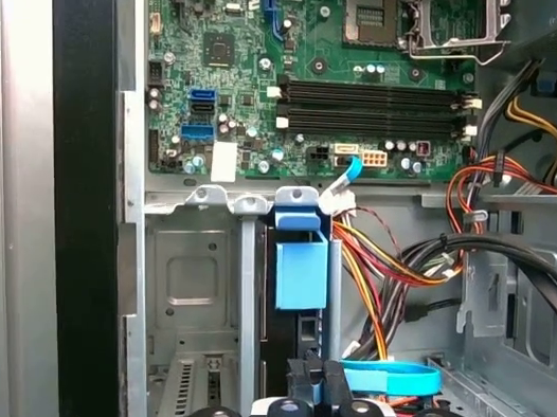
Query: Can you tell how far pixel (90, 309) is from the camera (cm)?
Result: The depth is 13.6 cm.
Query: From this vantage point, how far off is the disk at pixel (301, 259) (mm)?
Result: The disk at pixel (301, 259) sits about 163 mm away.
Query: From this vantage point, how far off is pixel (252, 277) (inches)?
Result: Around 6.4 in.
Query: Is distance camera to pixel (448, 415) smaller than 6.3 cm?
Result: no
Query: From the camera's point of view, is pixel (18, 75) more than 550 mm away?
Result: no
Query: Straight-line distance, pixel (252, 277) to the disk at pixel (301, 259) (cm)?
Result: Estimated: 2.0 cm.
